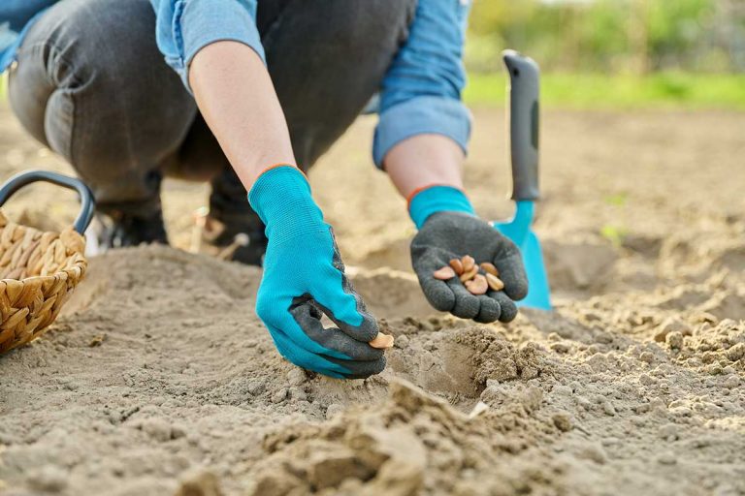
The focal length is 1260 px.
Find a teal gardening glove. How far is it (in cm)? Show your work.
Position in the image: (308, 284)
Opposite edges: (268, 170), (343, 377)
Apparent size = √((343 - 268)² + (377 - 170)²) = 220 px
Real size ≈ 17.1 cm
Distance = focal length × real size / apparent size = 1260 × 17.1 / 220 = 97.9 cm
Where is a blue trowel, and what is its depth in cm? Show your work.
Position in the image: (526, 172)
Opposite edges: (520, 54), (532, 306)
Apparent size = √((532 - 520)² + (306 - 54)²) = 252 px
Real size ≈ 27.0 cm
Distance = focal length × real size / apparent size = 1260 × 27.0 / 252 = 135.0 cm
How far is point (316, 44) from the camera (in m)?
1.298
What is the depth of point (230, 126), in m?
1.017
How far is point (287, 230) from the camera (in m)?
0.994
